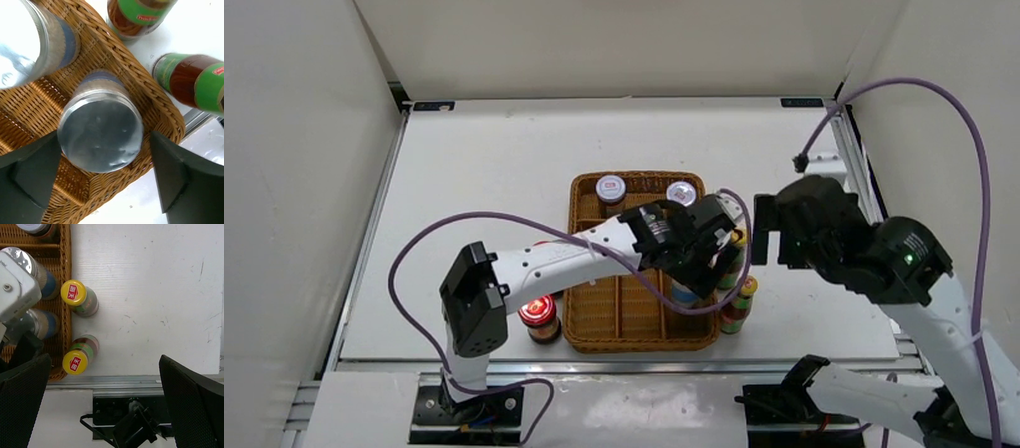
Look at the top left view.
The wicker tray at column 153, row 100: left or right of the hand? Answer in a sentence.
To bring the tool in line with the wicker tray at column 153, row 100, nudge it right.
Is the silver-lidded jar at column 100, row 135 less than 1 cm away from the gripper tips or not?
No.
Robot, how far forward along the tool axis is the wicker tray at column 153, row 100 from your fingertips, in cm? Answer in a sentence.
To be level with the wicker tray at column 153, row 100, the gripper must still advance 7.4 cm.
